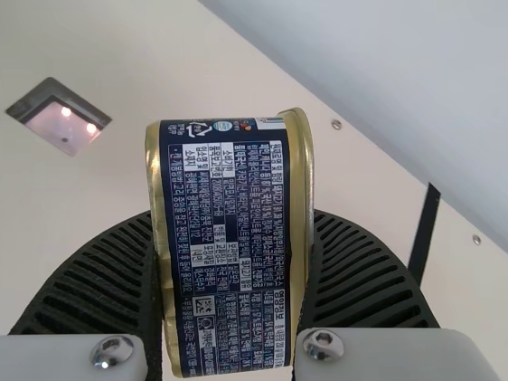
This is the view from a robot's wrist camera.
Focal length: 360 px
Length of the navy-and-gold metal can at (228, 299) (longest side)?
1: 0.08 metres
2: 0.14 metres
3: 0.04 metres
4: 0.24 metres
1
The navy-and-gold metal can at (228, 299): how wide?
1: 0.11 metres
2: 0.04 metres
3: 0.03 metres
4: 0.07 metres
2
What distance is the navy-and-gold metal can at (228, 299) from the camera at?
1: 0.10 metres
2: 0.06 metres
1
